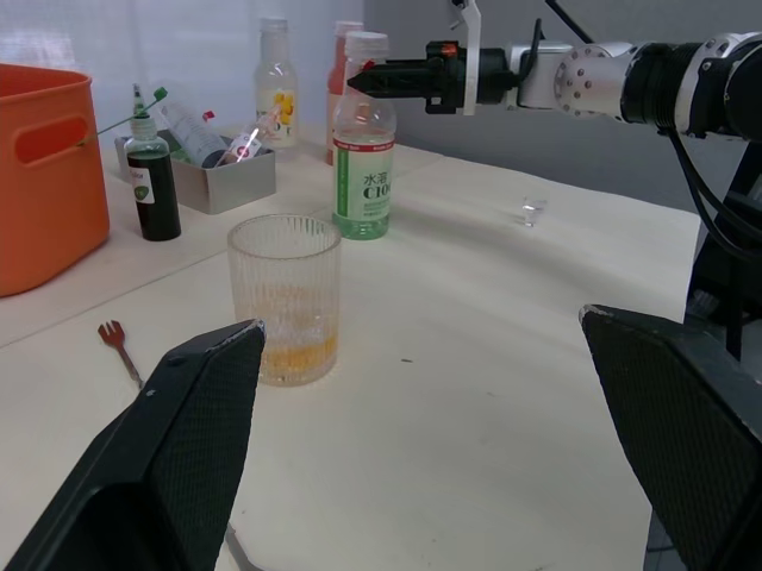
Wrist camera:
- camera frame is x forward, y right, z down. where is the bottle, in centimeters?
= (43.2, -21.8, -12.6)
